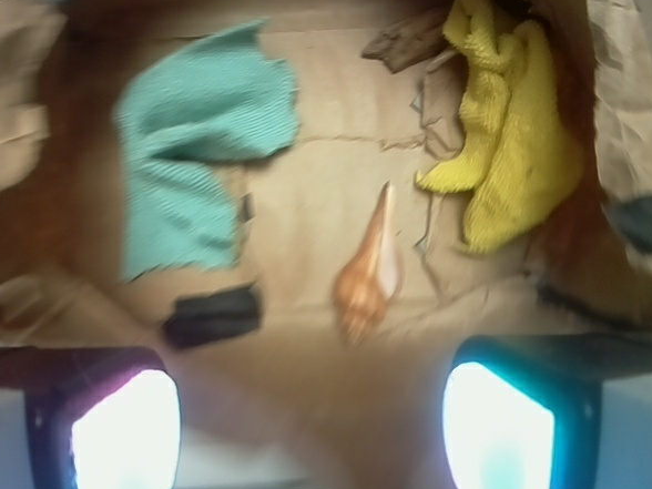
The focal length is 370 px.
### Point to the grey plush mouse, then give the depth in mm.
No grey plush mouse visible

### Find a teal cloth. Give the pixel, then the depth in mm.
(204, 149), 172 millimetres

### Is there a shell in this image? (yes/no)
Yes

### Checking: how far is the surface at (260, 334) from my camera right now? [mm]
~195 millimetres

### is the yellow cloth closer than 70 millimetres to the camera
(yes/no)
No

